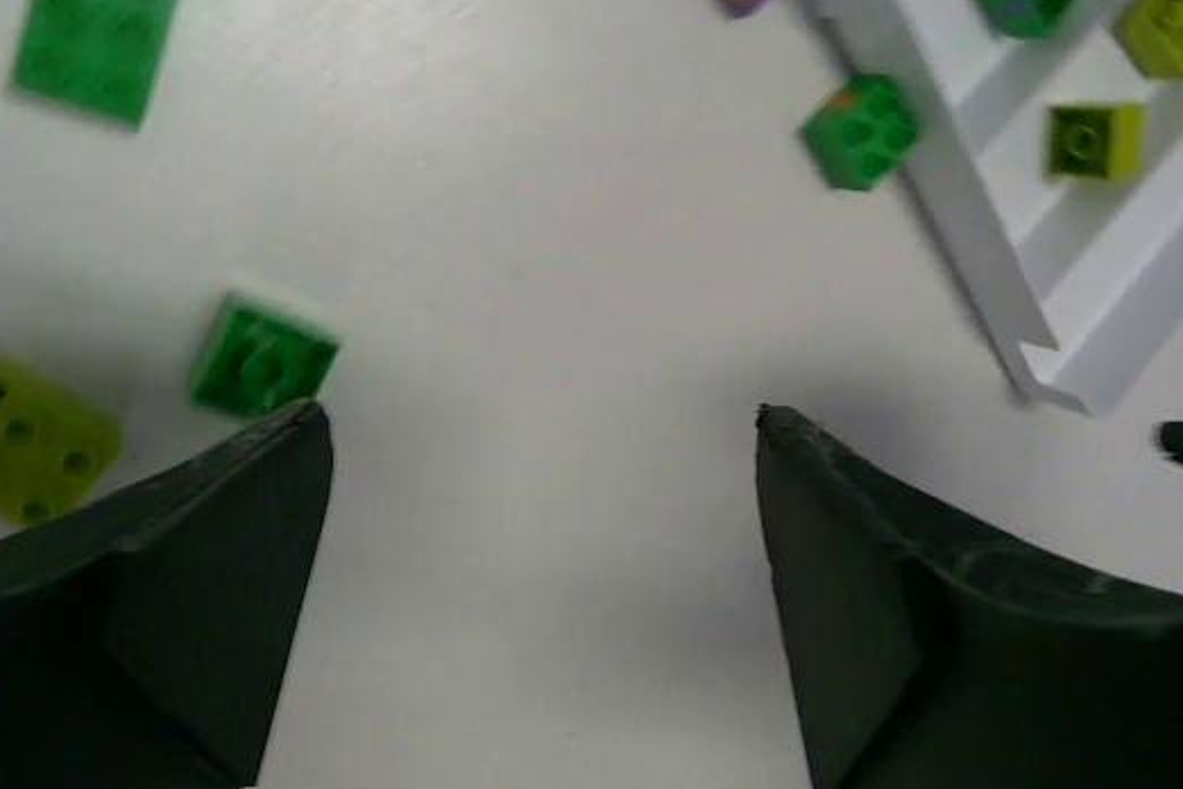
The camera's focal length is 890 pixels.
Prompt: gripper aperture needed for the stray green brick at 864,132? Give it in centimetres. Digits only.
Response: 3.9

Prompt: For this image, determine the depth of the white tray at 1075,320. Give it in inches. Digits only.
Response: 17.4

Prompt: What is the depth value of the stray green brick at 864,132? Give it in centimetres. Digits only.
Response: 33.3

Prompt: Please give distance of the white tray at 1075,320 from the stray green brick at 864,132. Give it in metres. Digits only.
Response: 0.193

